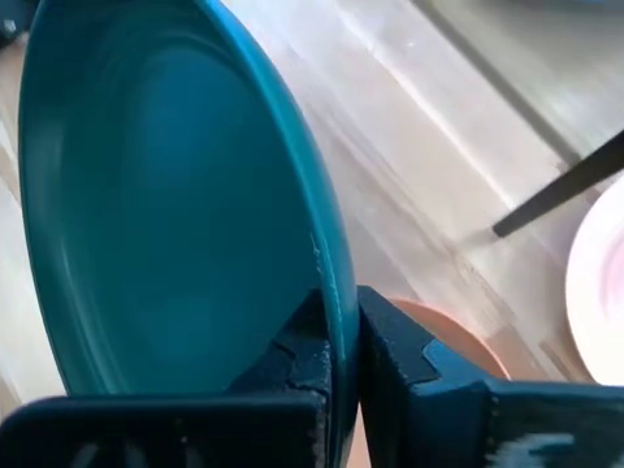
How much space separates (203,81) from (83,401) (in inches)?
4.26

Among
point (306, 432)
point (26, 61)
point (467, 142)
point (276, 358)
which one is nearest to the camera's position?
point (306, 432)

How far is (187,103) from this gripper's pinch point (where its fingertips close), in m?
0.079

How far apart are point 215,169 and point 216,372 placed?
0.070 metres

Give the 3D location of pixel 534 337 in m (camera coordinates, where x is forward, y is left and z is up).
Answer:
(0.293, -0.154, -0.071)

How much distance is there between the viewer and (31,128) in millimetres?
168

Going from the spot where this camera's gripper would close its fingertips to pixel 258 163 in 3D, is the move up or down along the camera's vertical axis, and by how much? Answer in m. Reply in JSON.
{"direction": "up", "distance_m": 0.039}

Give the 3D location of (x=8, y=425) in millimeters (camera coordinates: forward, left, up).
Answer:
(34, 26, -16)

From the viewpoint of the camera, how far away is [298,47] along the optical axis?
1.163 ft

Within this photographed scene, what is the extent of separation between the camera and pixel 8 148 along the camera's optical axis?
0.385 metres

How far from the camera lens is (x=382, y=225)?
1.052 ft

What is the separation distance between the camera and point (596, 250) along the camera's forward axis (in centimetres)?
29.4

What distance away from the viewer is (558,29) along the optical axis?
0.173 meters

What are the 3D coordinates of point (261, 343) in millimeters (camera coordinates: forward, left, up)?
(131, 16, -34)

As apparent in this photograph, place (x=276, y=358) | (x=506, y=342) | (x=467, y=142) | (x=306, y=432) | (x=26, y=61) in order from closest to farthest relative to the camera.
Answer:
(x=306, y=432) → (x=276, y=358) → (x=26, y=61) → (x=506, y=342) → (x=467, y=142)

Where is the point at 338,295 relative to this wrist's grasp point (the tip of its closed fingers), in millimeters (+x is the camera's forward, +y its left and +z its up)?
(-35, 3, 8)

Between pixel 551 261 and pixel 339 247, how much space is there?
0.899 ft

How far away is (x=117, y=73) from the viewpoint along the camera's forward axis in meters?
0.146

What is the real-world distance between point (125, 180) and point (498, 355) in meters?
0.264

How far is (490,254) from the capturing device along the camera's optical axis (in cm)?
30.6

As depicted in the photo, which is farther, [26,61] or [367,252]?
[367,252]

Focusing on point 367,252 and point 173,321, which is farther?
point 367,252

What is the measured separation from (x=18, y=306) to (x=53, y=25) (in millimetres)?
303

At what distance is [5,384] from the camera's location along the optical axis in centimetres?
34.8

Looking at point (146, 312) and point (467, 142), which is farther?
point (467, 142)

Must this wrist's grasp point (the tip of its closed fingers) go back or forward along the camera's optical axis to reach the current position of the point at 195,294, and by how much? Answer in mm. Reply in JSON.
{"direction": "forward", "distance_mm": 40}

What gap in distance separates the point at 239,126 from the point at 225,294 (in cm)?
5.5
